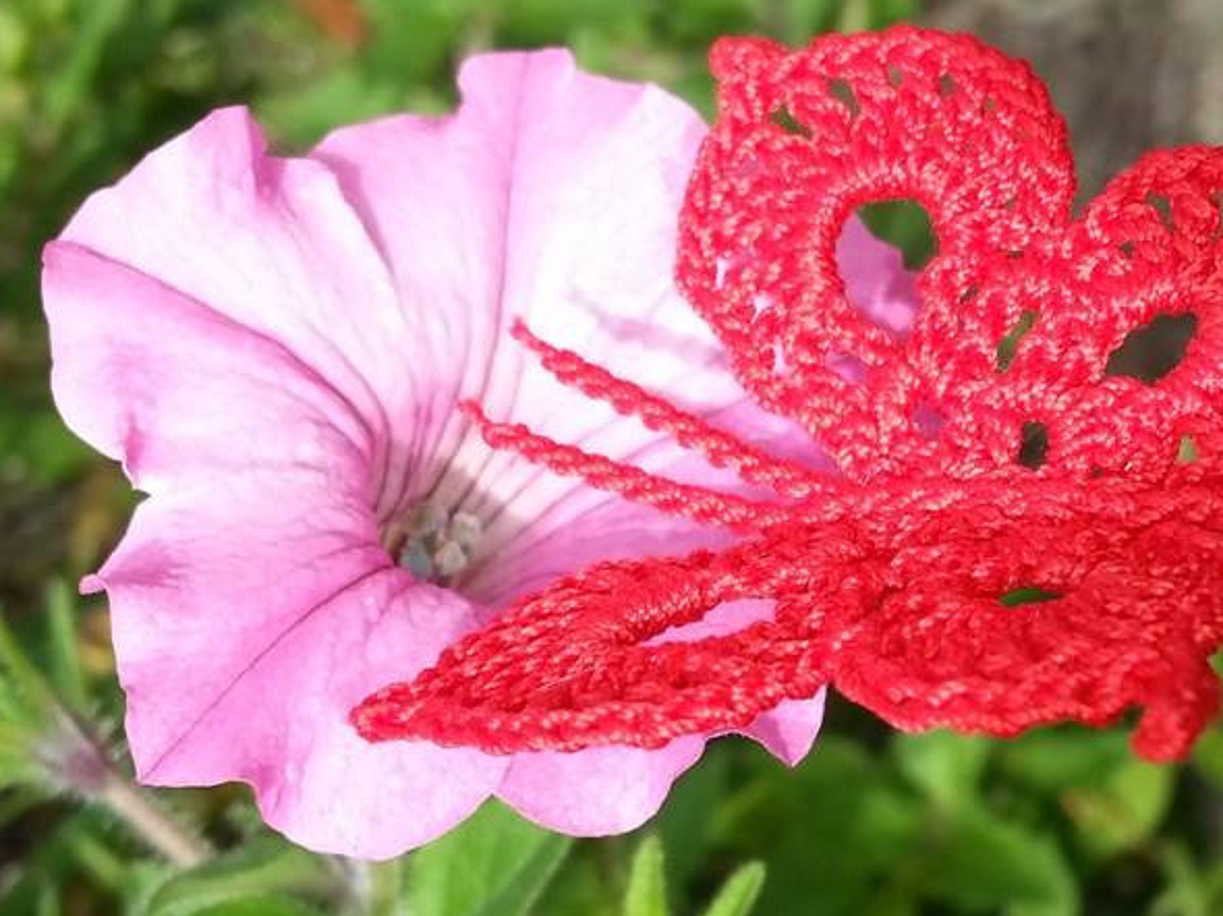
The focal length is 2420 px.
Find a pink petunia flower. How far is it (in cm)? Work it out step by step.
Position in the image: (374, 444)
Edges: (262, 811), (510, 59)
Apparent size = sqrt((510 - 262)^2 + (811 - 59)^2) = 792 px
Actual size: about 6.1 cm
Distance = focal length * actual size / apparent size = 2420 * 6.1 / 792 = 18.6 cm
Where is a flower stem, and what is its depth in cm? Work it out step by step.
Position in the image: (115, 790)
Edges: (50, 732), (202, 863)
Apparent size = sqrt((202 - 50)^2 + (863 - 732)^2) = 201 px
Actual size: about 1.8 cm
Distance = focal length * actual size / apparent size = 2420 * 1.8 / 201 = 21.7 cm
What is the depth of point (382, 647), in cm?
17.8
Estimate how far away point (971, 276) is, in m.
0.175
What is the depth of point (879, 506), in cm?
16.9
